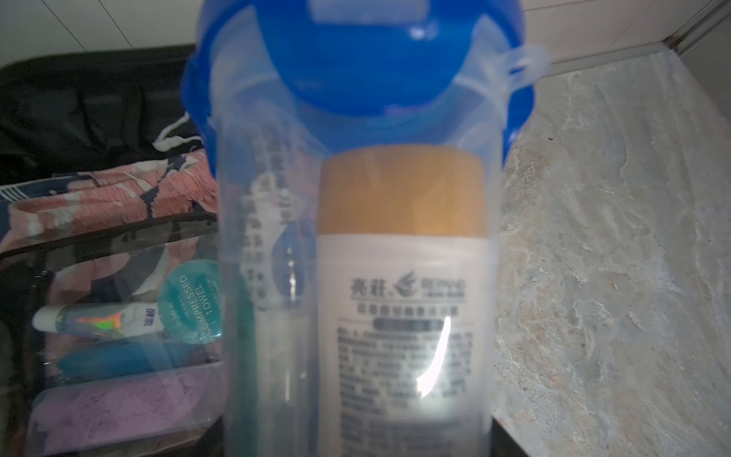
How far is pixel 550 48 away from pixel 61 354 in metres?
0.689

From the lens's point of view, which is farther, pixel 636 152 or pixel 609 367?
pixel 636 152

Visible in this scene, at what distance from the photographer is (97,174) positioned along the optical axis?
0.709ft

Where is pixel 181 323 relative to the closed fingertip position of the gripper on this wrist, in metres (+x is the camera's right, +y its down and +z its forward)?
(-0.124, 0.005, 0.091)

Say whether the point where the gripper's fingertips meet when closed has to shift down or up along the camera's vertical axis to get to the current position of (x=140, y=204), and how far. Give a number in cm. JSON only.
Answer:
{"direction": "up", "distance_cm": 7.8}

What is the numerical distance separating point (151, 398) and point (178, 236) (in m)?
0.107

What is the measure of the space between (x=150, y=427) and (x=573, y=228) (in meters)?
0.481

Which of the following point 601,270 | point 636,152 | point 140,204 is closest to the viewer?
point 140,204

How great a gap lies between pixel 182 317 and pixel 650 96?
2.323 ft

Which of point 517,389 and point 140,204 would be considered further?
point 517,389

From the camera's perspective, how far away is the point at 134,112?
0.810 feet

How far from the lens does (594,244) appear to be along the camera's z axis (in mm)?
337

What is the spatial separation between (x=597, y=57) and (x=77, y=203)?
0.722 metres

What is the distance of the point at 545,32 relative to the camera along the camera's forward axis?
39.6 centimetres

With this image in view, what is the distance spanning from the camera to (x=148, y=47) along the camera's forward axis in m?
0.249

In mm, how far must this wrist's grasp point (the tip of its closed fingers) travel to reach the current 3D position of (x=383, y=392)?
48

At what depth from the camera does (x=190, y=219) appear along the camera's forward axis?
19.9 cm

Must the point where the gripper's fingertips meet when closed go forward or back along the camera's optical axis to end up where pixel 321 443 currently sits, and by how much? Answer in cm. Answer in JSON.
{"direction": "back", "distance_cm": 3.1}

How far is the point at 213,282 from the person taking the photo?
0.631 ft

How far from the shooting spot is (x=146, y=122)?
250 millimetres

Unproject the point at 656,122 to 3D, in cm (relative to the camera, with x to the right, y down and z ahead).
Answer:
(48.1, -17.7, 40.7)

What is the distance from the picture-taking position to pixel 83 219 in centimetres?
19.6

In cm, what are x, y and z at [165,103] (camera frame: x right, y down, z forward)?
(-18.5, -12.7, 25.2)

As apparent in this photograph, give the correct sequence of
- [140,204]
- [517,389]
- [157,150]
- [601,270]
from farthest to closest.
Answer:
[601,270] → [517,389] → [157,150] → [140,204]

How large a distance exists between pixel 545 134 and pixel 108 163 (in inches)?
21.49

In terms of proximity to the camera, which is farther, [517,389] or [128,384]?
[517,389]

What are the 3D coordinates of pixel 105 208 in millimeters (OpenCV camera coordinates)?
(-198, -24, 203)
